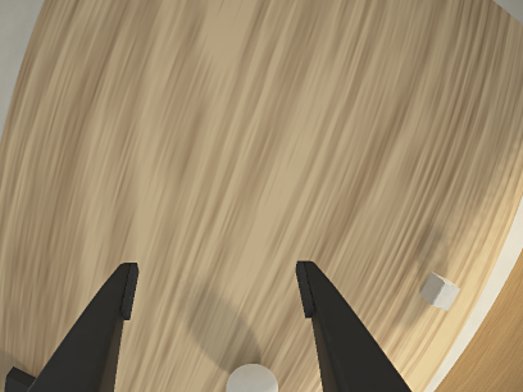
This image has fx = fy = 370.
Question: Find which of the ball and the block at (440,291) is closer to the robot's fingertips.
1: the block 2: the ball
Answer: 2

